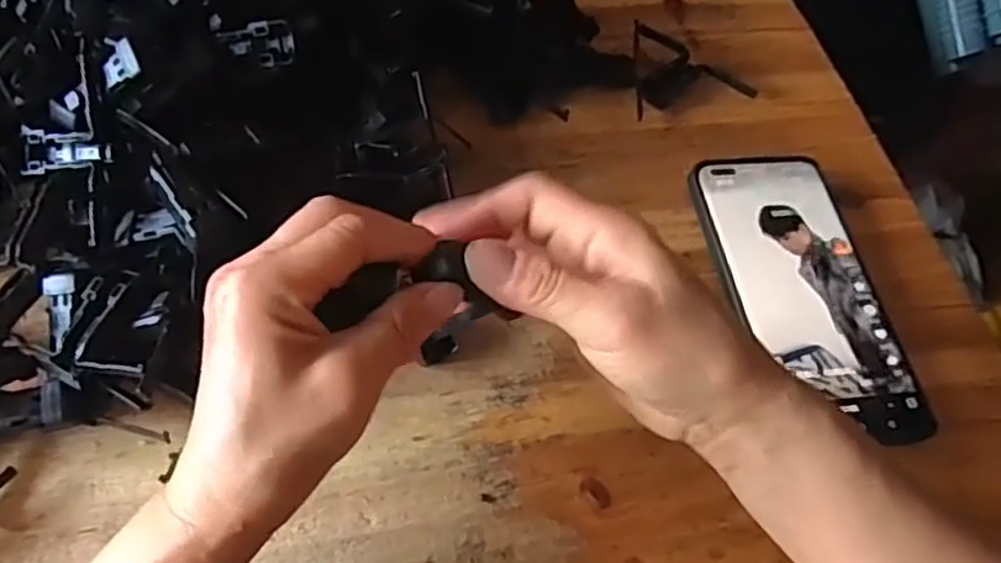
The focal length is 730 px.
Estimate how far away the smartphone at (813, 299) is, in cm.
38.4
